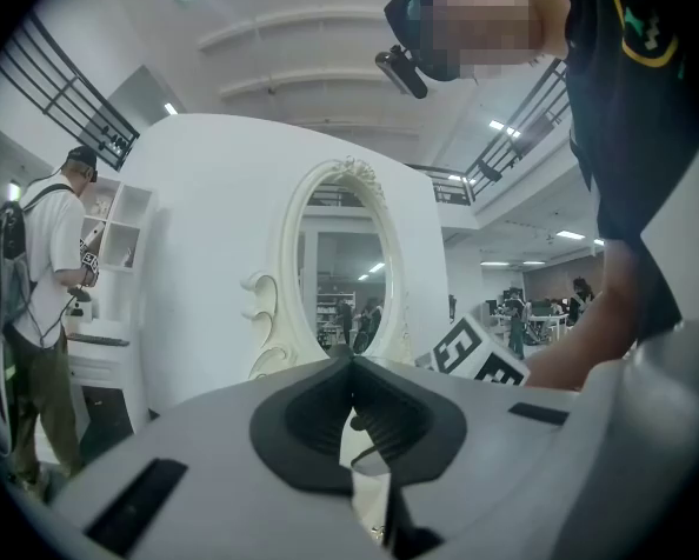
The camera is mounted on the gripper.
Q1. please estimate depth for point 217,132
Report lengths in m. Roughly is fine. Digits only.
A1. 1.12

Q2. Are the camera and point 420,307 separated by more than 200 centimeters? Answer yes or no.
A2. No

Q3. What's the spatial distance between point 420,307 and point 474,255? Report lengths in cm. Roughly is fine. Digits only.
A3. 404

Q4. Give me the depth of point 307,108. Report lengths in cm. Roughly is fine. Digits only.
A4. 346

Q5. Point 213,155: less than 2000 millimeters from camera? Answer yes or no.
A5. Yes

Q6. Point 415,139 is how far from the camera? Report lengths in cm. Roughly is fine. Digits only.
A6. 424

